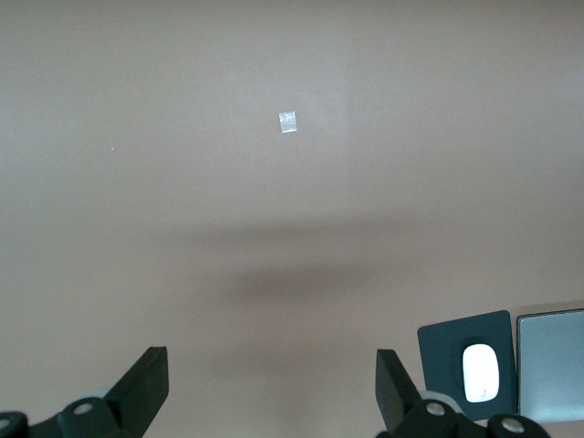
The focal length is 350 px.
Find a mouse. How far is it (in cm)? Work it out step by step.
Position in the image: (481, 372)
Opposite edges: (464, 374), (498, 371)
Span in pixels = √((498 − 464)² + (374 − 371)²) = 34 px
Actual span ≈ 6.0 cm
Depth = focal length × actual span / span in pixels = 350 × 6.0 / 34 = 61.8 cm
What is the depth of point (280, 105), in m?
0.541
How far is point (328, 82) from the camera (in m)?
0.534
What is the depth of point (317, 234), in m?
0.580
